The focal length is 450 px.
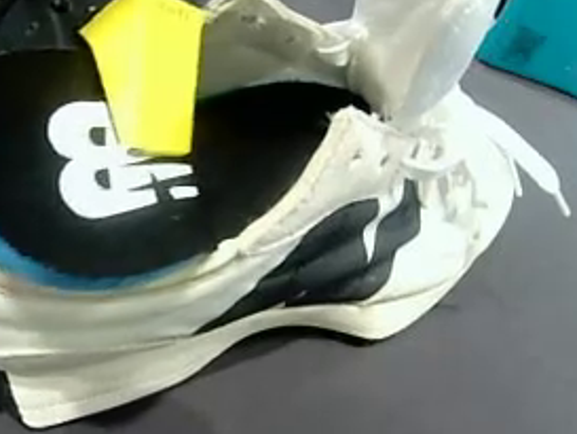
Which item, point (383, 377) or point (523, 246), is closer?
point (383, 377)

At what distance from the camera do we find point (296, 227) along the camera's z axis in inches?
4.50

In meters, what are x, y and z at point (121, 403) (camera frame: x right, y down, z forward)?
(-0.063, 0.071, 0.151)

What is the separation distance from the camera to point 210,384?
17.4 cm

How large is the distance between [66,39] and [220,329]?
4.32 inches

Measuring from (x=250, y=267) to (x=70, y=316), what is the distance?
0.05 metres

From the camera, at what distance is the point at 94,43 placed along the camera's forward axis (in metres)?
0.09

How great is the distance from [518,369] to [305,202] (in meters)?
0.20

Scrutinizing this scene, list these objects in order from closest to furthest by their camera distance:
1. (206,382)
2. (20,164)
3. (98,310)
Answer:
1. (20,164)
2. (98,310)
3. (206,382)

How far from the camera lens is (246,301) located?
0.13 metres

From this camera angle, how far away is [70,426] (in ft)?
0.48

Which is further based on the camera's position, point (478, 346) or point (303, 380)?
point (478, 346)

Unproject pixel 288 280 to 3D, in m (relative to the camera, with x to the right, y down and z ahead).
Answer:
(0.000, 0.019, 0.136)

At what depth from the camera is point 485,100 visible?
0.36m

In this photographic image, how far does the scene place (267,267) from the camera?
120 mm

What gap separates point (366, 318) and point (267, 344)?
0.05 m

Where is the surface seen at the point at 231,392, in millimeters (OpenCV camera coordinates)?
(-22, 73, 174)

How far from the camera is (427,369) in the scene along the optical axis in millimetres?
209

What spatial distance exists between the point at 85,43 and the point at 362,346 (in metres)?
0.17

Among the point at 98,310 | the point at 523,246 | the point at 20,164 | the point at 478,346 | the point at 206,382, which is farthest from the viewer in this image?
the point at 523,246

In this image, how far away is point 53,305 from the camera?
9.5 cm

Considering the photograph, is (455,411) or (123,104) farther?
(455,411)

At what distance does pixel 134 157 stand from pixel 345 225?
70 mm
